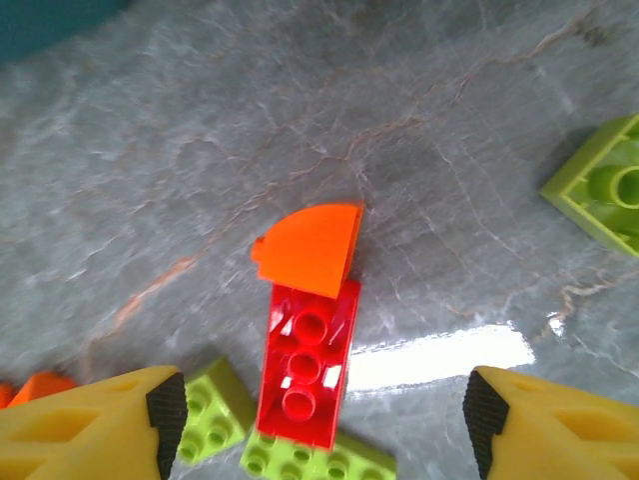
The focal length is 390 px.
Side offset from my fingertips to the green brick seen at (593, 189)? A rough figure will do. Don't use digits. Right by eighty-five millimetres
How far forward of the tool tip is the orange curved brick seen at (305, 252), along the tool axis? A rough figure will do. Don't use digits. Forty-six millimetres
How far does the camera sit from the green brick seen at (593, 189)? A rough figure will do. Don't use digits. One hundred twenty-three millimetres
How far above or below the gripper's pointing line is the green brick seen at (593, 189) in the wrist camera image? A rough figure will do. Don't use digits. Up by thirty-two millimetres
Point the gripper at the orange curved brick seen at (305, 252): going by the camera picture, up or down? Up
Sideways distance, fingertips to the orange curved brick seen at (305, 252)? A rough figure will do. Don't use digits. Left by seven millimetres
